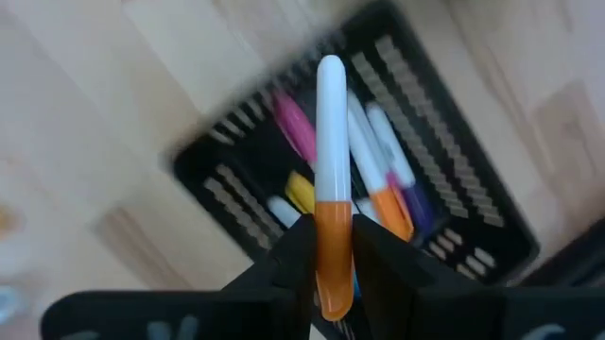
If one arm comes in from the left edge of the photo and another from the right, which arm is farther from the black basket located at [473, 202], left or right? left
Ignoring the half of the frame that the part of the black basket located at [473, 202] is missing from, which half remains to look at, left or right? right
